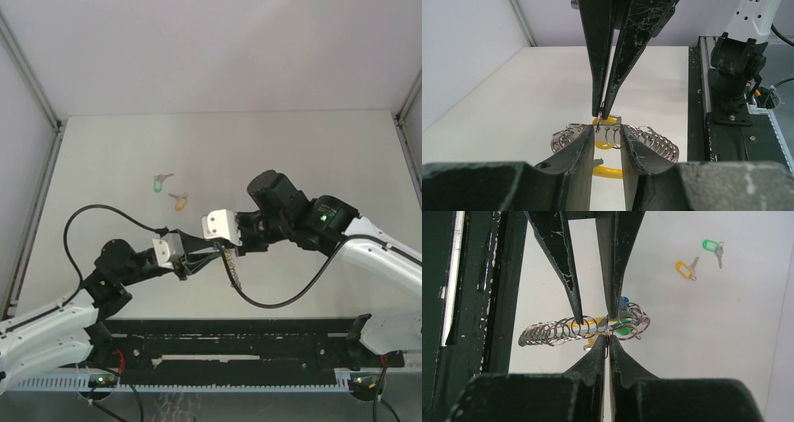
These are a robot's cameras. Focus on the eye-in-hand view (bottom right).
Query: How much farther from the camera is the green tag @ [710, 245] than point [512, 320]? Measure in millimetres. A rough figure will do. Just the number.
Result: 119
Query: How much farther from the camera is point [743, 340] than the orange tag @ [684, 269]? Measure in millimetres. A rough figure will do. Just the number.
Result: 76
Query: How much farther from the camera is point [703, 340] than point [598, 313]? Measure in millimetres. A rough figure will do. Just the number.
Result: 90
Query: How much farther from the camera is point [757, 347] than point [476, 252]? Measure in millimetres. A rough figure will do. Just the number.
Result: 226
